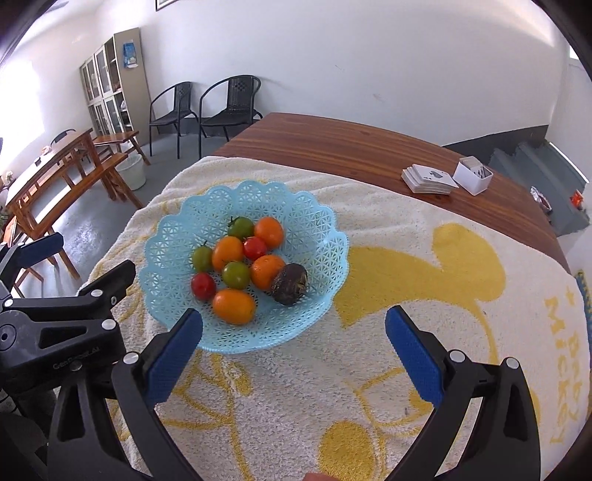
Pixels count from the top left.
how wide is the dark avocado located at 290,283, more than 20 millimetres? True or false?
True.
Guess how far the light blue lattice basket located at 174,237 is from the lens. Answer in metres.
0.248 metres or so.
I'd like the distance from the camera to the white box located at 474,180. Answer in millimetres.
Estimated at 372 millimetres.
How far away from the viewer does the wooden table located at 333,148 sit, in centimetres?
It's about 48.3 centimetres away.
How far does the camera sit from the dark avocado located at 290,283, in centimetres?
Approximately 20.2 centimetres.
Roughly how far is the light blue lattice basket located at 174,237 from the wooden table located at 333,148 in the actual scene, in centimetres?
Straight line: 39.2 centimetres.
